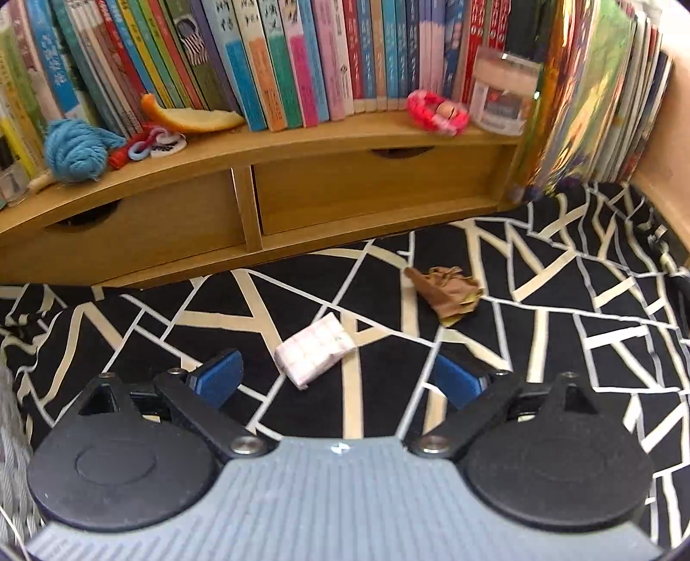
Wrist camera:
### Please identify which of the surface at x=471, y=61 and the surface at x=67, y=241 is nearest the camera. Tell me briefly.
The surface at x=67, y=241.

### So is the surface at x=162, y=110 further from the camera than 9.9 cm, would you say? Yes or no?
Yes.

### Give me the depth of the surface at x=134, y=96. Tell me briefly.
Roughly 17.3 cm from the viewpoint.

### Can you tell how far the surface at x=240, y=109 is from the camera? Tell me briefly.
Maybe 19.3 cm.

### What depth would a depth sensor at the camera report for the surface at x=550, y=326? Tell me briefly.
I'd say 19.8 cm.

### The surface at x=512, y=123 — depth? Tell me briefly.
Estimated at 21.3 cm.

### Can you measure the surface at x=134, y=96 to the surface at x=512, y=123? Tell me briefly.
The distance is about 29.4 cm.

